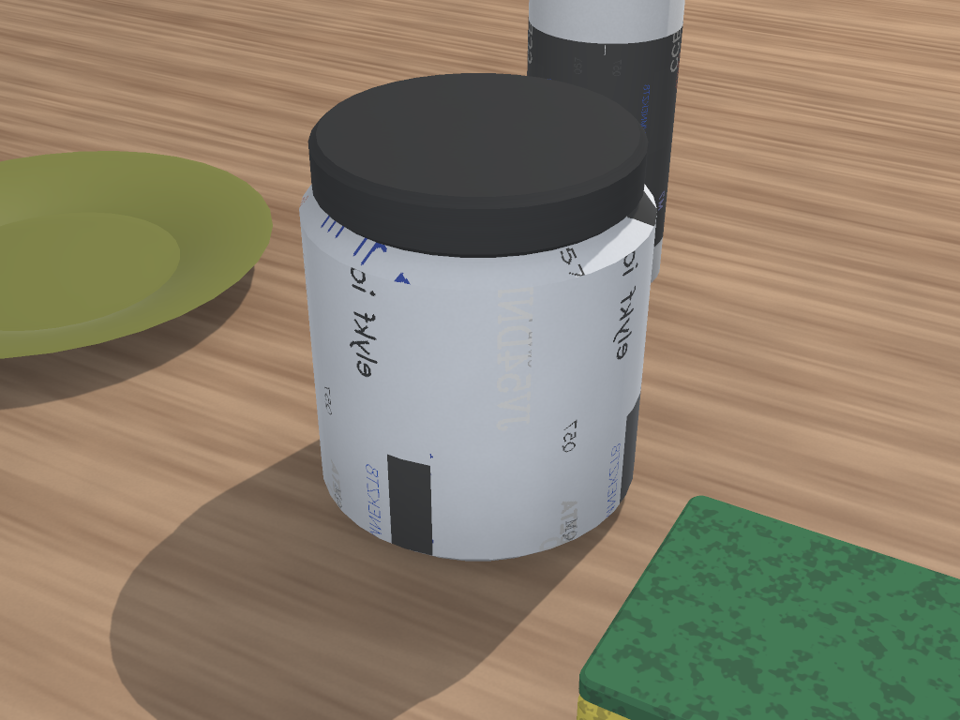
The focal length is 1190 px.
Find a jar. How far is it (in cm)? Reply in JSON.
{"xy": [478, 309], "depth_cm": 26.6}
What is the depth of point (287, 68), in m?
0.637
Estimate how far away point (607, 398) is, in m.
0.295
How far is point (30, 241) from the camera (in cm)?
46.0
